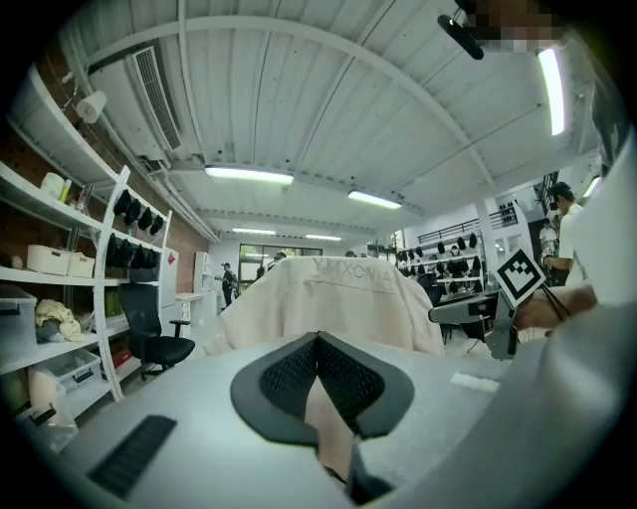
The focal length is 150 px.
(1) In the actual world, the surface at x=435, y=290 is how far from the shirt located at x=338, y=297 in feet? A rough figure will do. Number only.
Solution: 7
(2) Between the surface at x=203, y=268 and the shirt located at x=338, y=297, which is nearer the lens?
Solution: shirt located at x=338, y=297
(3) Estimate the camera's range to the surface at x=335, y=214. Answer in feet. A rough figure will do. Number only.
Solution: 13
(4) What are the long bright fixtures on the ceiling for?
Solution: They are used to light the room.
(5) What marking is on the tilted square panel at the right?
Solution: It has a black and white blocky marker pattern, like a fiducial tag.
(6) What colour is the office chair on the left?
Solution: The office chair on the left is black.
